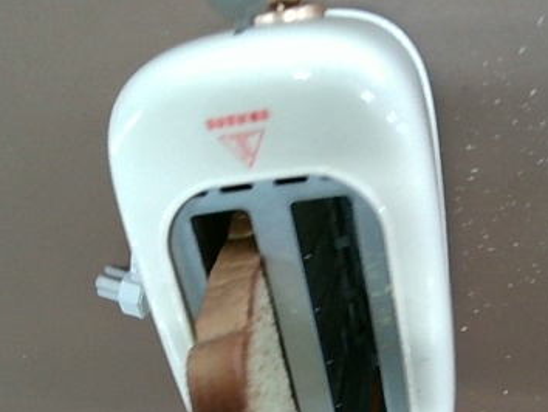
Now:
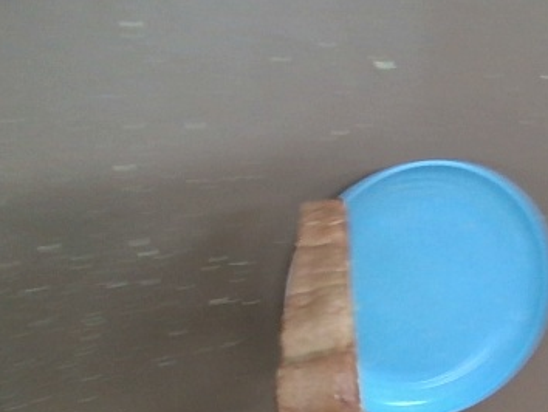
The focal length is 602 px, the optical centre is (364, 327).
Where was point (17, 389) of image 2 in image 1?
[501, 230]
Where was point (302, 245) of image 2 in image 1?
moved
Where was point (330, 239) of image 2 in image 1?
moved
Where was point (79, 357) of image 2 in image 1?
out of view
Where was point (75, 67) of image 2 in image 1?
out of view
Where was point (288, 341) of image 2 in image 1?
moved
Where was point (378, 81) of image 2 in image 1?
out of view
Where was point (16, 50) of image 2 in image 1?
out of view
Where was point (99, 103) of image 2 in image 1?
out of view
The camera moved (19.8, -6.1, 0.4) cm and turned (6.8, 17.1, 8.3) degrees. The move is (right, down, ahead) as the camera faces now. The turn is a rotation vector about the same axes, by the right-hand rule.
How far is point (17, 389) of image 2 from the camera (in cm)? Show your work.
Match in image 1: (501, 230)
Lens distortion: small
With the camera's turn undone = (501, 230) rotated by (-6.8, -17.1, -8.3) degrees = (309, 298)
Disparity in x = 309 − 17 = 292 px
Pixels from centre = 309 − 364 = -55 px
Depth = (focal length × move right − pixels from centre × move ahead) / disparity = (602 × 19.8 − (-55) × 0.4) / 292 = (11919.6 − (-22)) / 292 = 11941.6 / 292 = 40.9 cm
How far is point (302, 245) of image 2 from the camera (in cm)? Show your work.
Match in image 1: it moved, so can't triangulate
Estimated depth ≈ 19.2 cm
